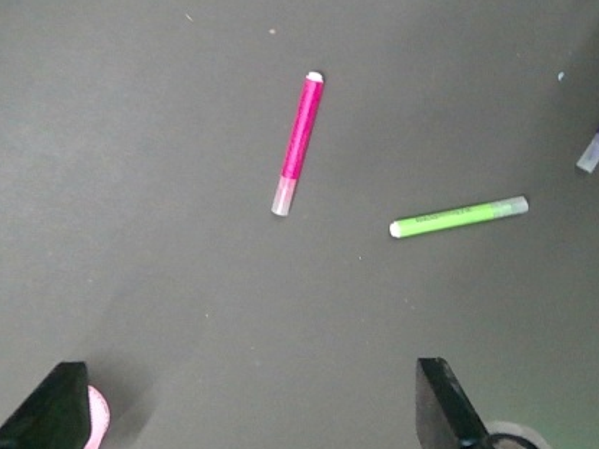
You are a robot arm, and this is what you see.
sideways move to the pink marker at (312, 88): right: 3.0 cm
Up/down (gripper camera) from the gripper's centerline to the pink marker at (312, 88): up
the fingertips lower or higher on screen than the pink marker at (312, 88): lower
